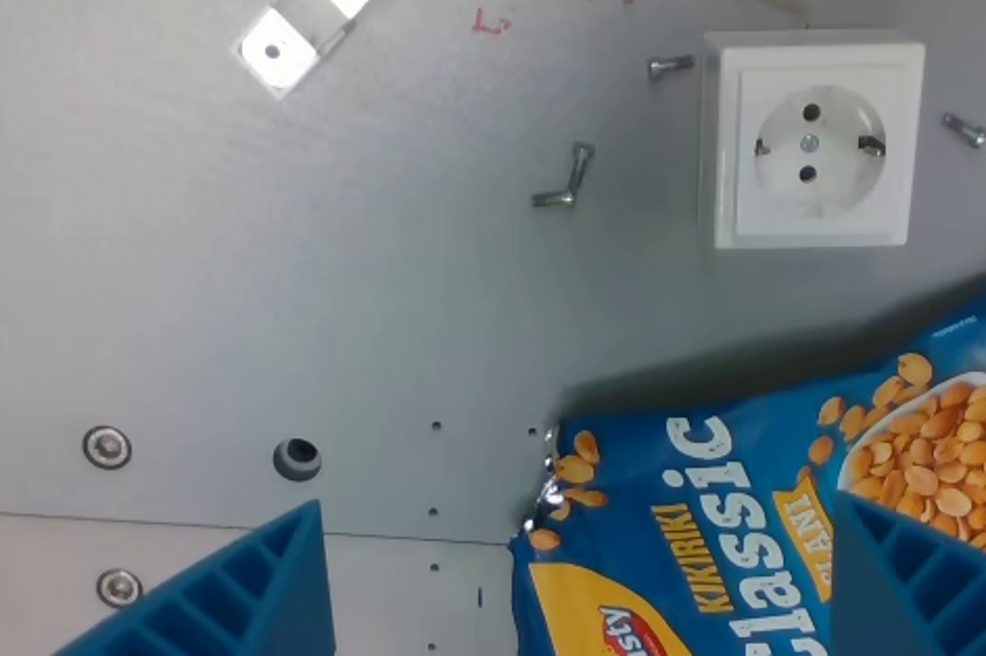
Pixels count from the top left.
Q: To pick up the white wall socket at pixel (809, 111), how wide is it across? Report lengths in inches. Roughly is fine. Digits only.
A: 2
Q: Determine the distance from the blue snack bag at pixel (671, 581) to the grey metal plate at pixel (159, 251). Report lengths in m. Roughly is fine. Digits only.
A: 0.18
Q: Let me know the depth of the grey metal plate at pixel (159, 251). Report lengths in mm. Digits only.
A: 366
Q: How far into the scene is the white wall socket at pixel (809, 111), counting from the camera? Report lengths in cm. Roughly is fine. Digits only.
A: 34
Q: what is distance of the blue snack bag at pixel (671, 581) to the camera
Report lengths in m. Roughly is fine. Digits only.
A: 0.38
